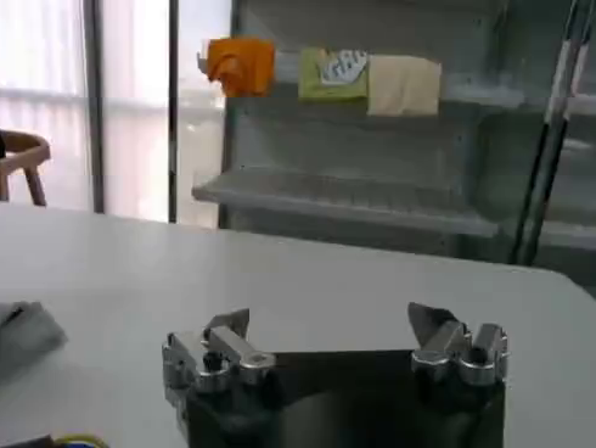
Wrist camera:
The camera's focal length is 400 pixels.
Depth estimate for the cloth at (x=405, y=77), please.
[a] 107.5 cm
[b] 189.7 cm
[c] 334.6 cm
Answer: [a] 107.5 cm
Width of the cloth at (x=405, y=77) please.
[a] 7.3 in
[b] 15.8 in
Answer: [a] 7.3 in
